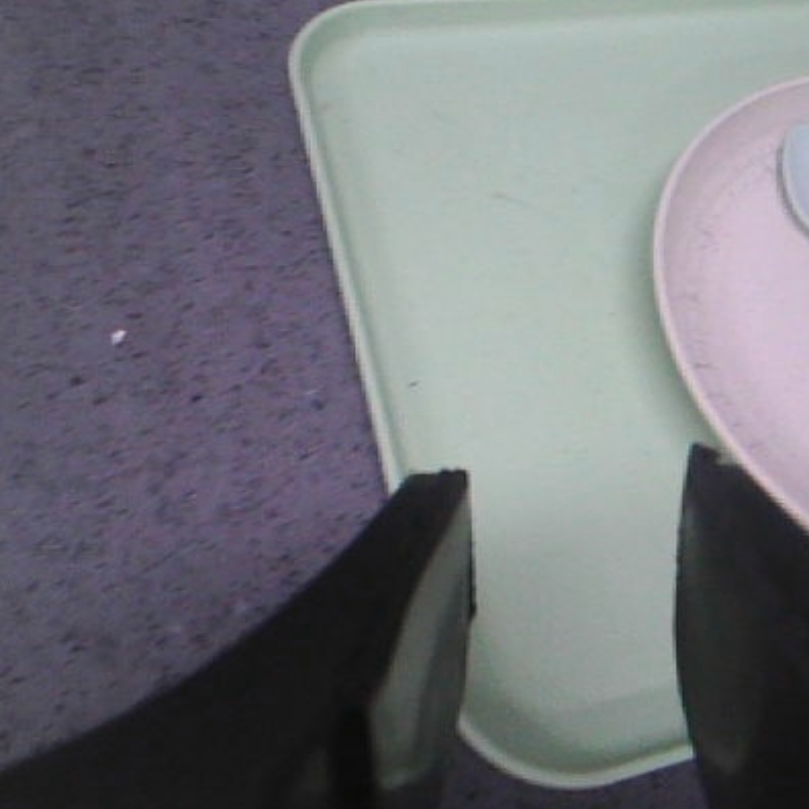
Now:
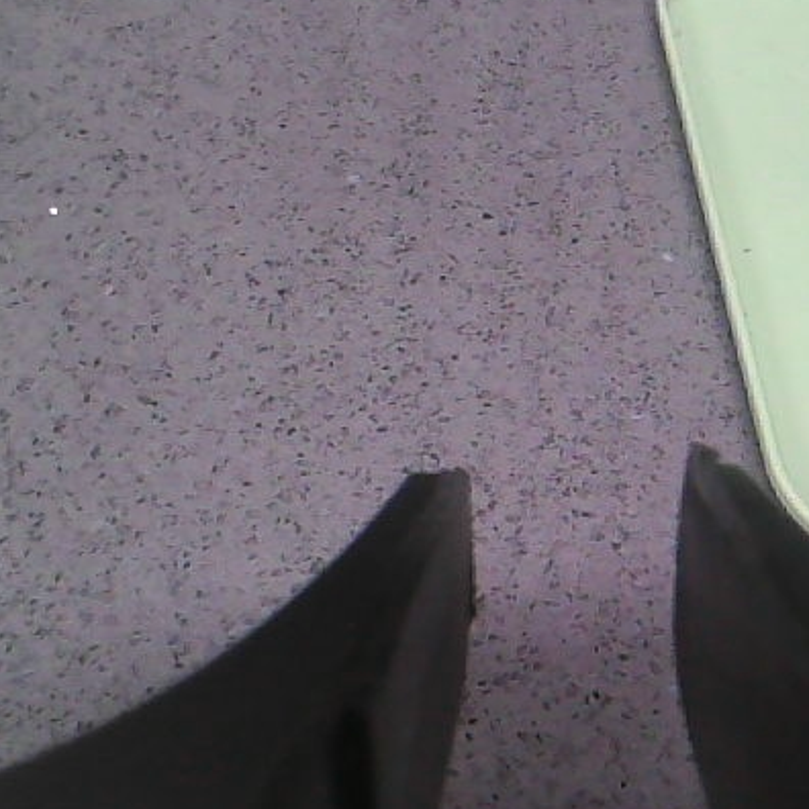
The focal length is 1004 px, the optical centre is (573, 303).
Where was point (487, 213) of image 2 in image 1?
[77, 376]
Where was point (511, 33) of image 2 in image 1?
[110, 123]
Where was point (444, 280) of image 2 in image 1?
[17, 480]
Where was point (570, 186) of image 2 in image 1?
[190, 325]
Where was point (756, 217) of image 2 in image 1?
[425, 337]
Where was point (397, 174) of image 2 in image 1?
out of view
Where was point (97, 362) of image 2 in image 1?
out of view
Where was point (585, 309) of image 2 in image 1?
[210, 491]
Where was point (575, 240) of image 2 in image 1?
[197, 397]
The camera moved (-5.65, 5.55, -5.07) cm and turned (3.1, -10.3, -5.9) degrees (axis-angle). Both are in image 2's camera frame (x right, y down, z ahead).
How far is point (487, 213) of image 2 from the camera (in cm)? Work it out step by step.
Match in image 1: (77, 376)
Lens distortion: small
With the camera's turn undone = (77, 376) rotated by (-3.1, 10.3, 5.9) degrees = (276, 385)
Parallax in x = 276 - 487 = -211 px
Pixels from centre = 276 - 573 = -297 px
Depth = (focal length * move right - pixels from centre * move ahead) / parallax = (1004 * (-5.65) - (-297) * (-5.07)) / (-211) = (-5672.6 - 1505.79) / (-211) = -7178.39 / (-211) = 34.0 cm
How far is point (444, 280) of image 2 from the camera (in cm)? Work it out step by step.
Match in image 1: (17, 480)
Lens distortion: small
With the camera's turn undone = (17, 480) rotated by (-3.1, 10.3, 5.9) degrees = (213, 475)
Parallax in x = 213 - 444 = -231 px
Pixels from centre = 213 - 573 = -360 px
Depth = (focal length * move right - pixels from centre * move ahead) / parallax = (1004 * (-5.65) - (-360) * (-5.07)) / (-231) = (-5672.6 - 1825.2) / (-231) = -7497.8 / (-231) = 32.5 cm
